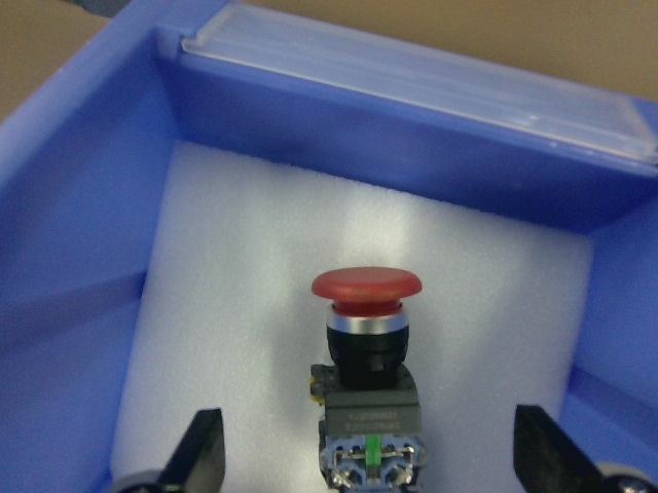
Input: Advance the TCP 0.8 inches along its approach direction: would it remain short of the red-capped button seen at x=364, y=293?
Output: Yes
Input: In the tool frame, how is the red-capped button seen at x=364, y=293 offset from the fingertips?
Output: 0.1 inches right; 1.3 inches up; 1.6 inches forward
